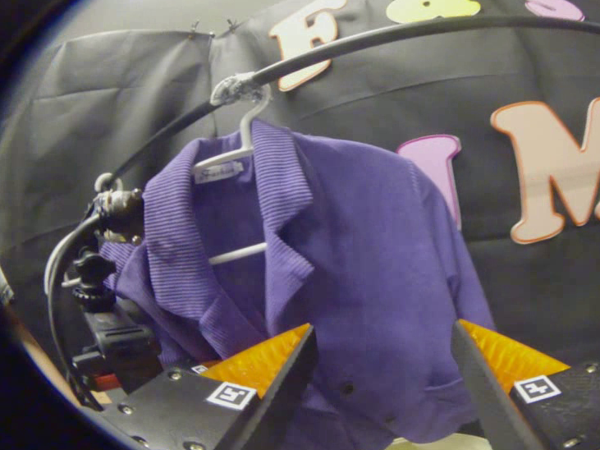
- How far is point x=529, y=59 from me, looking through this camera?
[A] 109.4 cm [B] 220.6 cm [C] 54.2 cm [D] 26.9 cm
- D
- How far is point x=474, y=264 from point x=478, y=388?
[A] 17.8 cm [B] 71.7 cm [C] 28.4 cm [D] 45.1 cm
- D
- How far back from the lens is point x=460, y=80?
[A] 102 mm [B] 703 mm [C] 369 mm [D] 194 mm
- C
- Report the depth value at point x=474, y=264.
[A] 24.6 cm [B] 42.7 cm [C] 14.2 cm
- B
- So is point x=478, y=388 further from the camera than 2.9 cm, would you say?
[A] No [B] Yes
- B
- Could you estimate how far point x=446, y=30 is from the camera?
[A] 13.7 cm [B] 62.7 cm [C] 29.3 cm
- A
